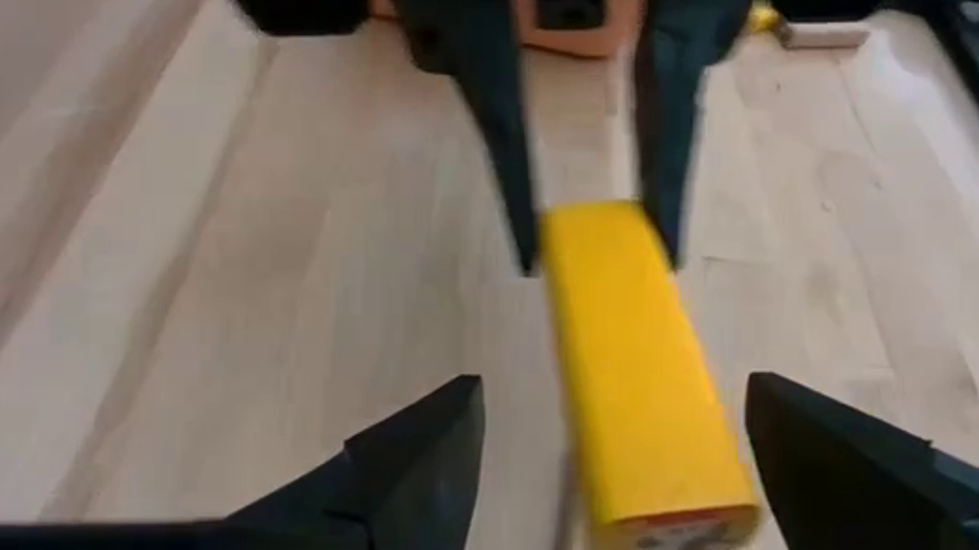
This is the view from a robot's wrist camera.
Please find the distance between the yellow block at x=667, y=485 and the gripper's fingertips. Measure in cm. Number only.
2.4
